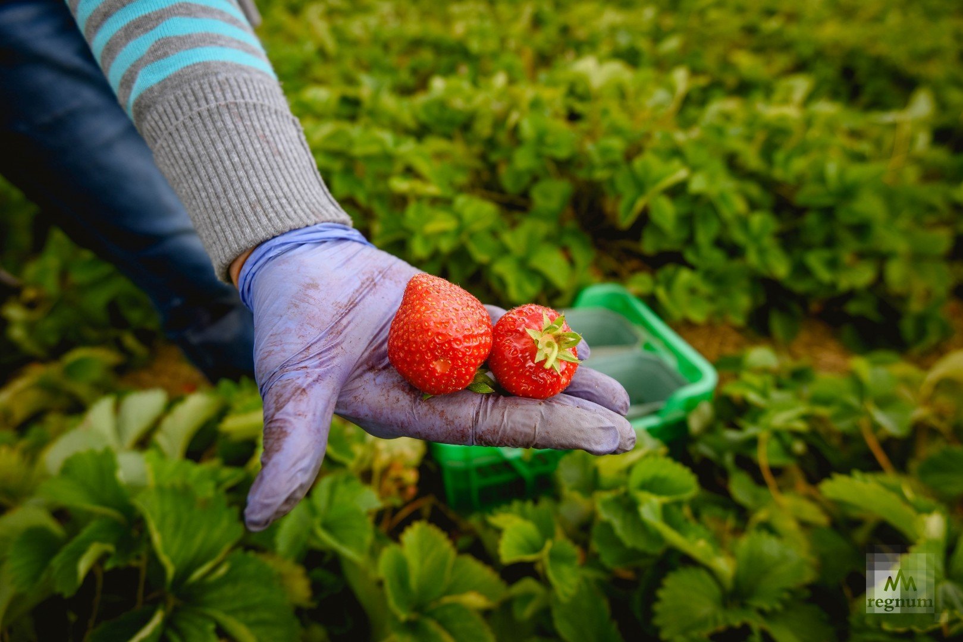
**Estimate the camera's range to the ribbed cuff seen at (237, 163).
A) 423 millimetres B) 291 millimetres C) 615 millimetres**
B) 291 millimetres

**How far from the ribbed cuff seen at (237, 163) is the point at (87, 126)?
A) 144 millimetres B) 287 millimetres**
A) 144 millimetres

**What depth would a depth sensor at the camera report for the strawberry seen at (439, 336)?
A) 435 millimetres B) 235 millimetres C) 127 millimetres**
B) 235 millimetres

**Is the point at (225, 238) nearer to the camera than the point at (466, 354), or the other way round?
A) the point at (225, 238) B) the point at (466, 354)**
B) the point at (466, 354)

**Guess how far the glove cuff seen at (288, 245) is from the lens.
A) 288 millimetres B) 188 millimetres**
A) 288 millimetres

